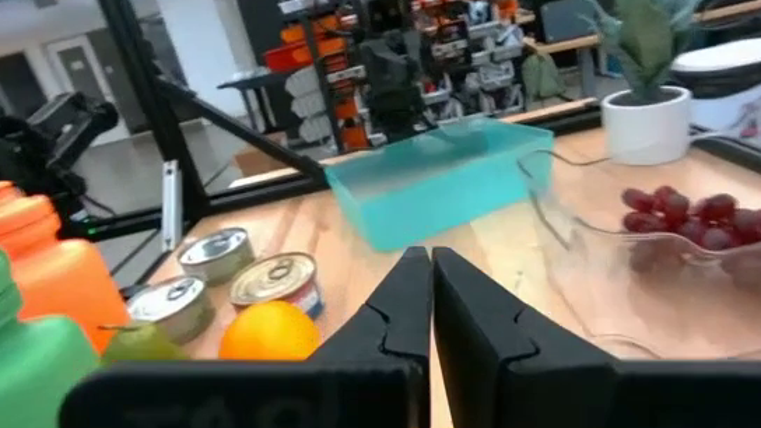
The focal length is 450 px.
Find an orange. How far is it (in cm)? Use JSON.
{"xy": [273, 332], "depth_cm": 31.3}
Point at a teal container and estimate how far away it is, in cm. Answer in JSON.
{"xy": [441, 178], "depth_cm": 49.5}
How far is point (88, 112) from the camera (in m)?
0.853
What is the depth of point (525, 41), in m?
2.238
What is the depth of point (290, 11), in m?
2.477
